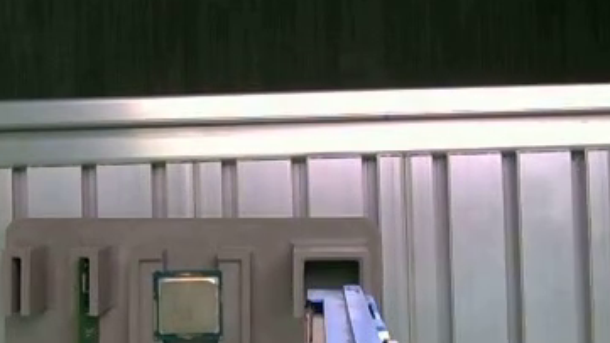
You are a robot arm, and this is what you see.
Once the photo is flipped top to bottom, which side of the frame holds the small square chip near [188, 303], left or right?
Left
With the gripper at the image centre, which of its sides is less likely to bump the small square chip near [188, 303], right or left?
Right
